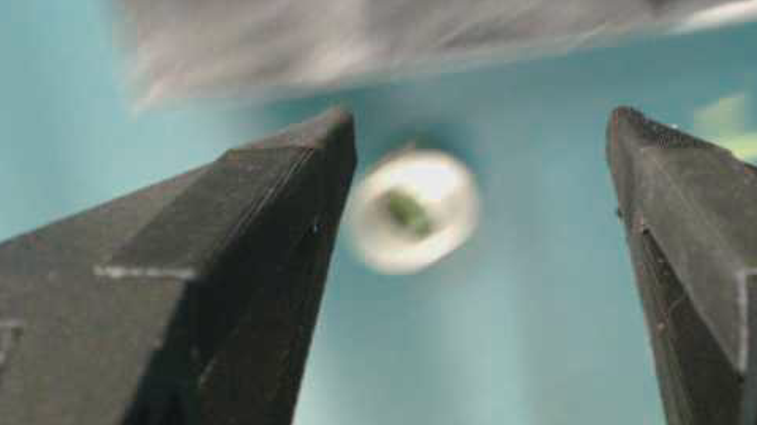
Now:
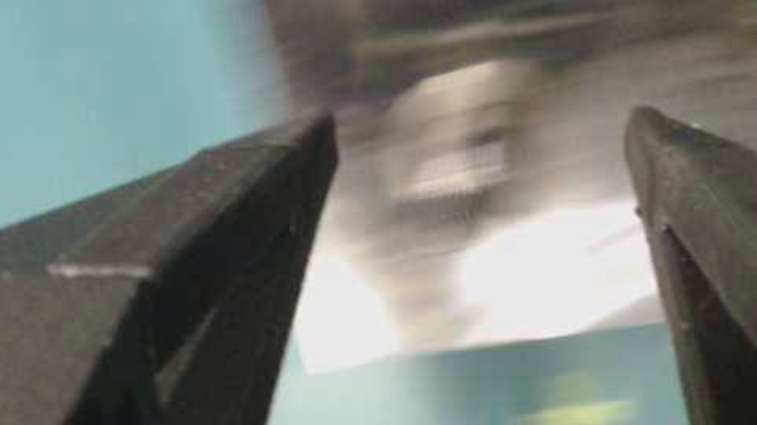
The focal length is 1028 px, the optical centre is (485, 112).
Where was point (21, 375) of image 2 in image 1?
on the gripper
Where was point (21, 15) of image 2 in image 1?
out of view
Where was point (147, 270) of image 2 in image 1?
on the gripper
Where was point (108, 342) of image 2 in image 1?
on the gripper
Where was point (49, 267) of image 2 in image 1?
on the gripper
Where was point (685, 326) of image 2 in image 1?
on the gripper
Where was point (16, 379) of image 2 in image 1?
on the gripper
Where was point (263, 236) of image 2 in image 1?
on the gripper
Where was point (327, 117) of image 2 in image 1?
on the gripper
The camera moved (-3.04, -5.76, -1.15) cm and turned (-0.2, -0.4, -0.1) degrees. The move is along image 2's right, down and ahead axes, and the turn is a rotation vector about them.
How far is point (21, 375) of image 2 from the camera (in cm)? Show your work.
Same point in image 1: it moves with the camera, so can't triangulate
Depth ~ 7.9 cm
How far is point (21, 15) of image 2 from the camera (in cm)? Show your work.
Same point in image 1: out of view, so can't triangulate
Depth ~ 21.7 cm
